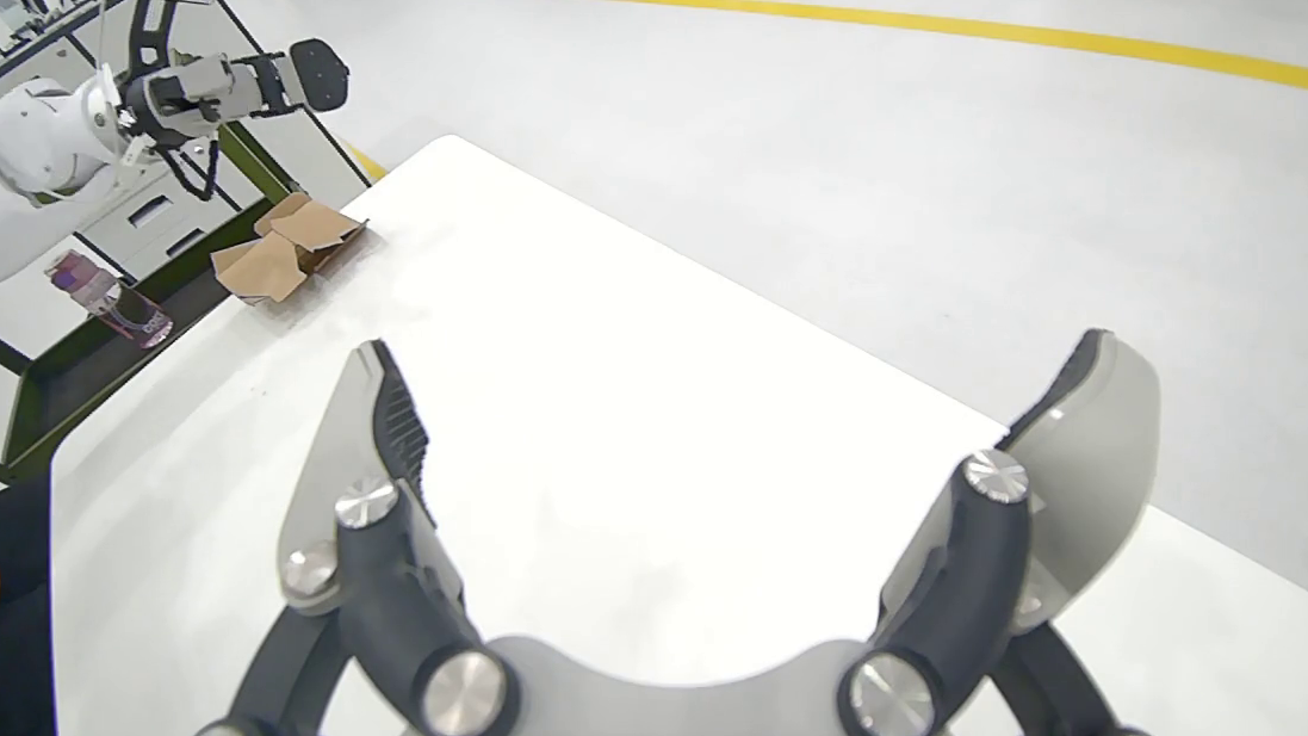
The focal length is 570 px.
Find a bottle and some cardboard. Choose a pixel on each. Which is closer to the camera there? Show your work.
Bottle: at (95, 288), depth ≈ 78.3 cm
Cardboard: at (302, 235), depth ≈ 60.3 cm
Compare the depths: 60.3 < 78.3
Closer: cardboard
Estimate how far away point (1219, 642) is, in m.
0.232
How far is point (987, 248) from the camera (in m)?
1.183
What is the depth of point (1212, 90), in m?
1.323
